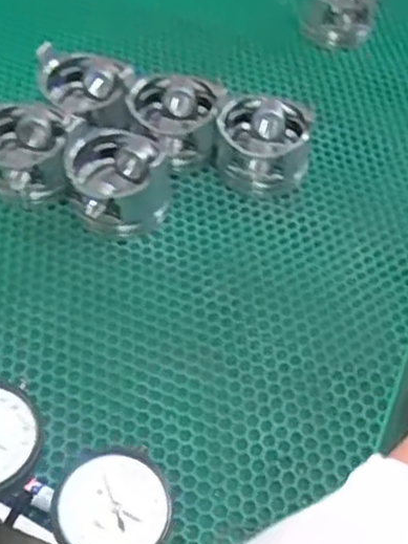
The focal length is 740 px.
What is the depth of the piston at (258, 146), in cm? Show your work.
Endpoints: (262, 94), (262, 197)
True span ≈ 10.3 cm
Span in the image = 197 - 94 = 103 px
Depth = focal length · true span / span in the image = 740 · 10.3 / 103 = 74.0 cm
